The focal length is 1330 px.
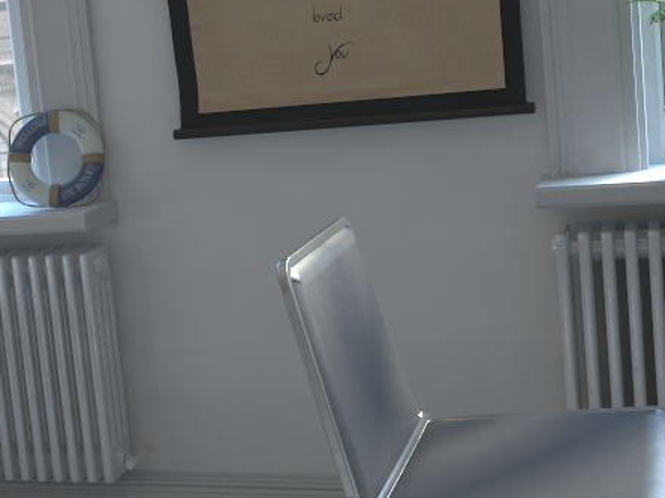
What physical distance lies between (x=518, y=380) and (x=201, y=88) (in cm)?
94

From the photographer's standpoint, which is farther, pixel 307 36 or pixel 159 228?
pixel 159 228

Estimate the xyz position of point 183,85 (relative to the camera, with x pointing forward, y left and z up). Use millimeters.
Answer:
(2965, 334, 367)

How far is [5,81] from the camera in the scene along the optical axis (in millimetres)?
3220

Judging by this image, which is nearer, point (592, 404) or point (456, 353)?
point (592, 404)

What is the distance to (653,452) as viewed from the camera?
1992 mm

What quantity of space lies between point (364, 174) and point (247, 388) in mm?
577

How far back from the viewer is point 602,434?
2095 millimetres

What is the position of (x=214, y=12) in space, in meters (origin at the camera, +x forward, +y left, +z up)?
(2.90, 0.26, 0.52)

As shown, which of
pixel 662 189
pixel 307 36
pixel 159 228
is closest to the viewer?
pixel 662 189

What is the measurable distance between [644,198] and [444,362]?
1.97 feet

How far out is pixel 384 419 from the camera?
207 cm

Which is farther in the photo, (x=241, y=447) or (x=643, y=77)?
(x=241, y=447)

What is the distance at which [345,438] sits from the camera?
6.17 feet

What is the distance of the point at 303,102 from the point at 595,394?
33.6 inches

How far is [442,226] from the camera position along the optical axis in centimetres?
291

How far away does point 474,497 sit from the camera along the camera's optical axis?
1.89 metres

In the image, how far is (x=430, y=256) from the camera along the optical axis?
293cm

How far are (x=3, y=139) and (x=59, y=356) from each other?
1.97 feet

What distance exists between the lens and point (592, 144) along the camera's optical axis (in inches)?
110

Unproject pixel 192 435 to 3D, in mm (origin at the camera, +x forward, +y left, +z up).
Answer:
(3145, 332, -443)

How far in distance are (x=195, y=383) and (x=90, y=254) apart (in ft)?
1.32

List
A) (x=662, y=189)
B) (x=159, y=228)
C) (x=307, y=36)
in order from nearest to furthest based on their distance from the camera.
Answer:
(x=662, y=189) → (x=307, y=36) → (x=159, y=228)
